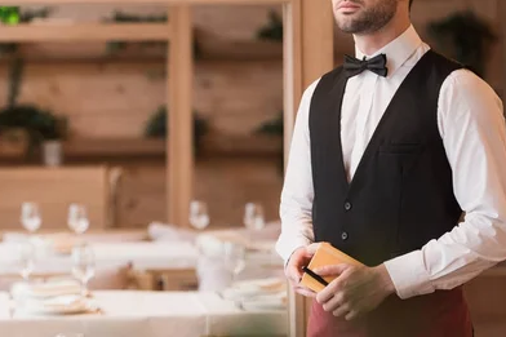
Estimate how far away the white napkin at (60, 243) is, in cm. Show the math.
Endpoints: (33, 242), (81, 242)
Physical span ≈ 22.1 cm
Span in the image = 81 - 33 = 48 px
Focal length ≈ 1270 px
Depth = focal length · physical span / span in the image = 1270 · 22.1 / 48 = 584.7 cm
